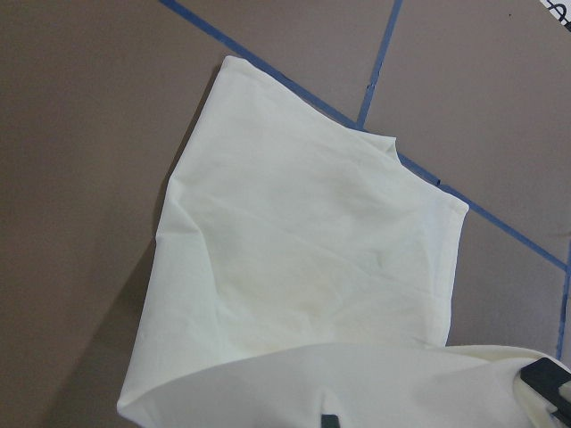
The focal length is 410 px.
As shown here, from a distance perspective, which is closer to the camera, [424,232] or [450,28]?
[424,232]

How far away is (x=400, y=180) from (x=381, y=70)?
0.132m

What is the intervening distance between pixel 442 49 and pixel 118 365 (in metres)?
0.520

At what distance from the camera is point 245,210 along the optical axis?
0.372 metres

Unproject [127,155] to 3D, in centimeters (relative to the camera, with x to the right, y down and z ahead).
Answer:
(-12.9, -4.9, 33.7)

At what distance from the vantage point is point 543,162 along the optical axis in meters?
0.606

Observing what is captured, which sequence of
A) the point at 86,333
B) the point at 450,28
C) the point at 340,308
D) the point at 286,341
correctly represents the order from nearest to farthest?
the point at 86,333 → the point at 286,341 → the point at 340,308 → the point at 450,28

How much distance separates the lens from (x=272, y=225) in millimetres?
382

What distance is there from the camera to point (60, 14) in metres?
0.329

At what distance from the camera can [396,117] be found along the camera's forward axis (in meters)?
0.483

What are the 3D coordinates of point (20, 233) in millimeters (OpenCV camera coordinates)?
(-189, 12, 295)

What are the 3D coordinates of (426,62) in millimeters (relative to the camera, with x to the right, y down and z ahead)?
(177, -193, 522)

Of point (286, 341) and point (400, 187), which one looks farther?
point (400, 187)

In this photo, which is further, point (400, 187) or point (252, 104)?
point (400, 187)

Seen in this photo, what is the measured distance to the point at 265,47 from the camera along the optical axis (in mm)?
414

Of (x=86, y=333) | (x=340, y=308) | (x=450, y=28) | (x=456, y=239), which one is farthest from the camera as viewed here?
(x=450, y=28)

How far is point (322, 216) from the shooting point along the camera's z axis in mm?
409

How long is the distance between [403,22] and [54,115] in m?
0.412

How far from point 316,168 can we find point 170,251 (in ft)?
0.536

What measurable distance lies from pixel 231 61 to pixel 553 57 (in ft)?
1.863

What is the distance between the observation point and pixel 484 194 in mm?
534

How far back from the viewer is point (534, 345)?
533mm

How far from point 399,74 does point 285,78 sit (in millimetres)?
158
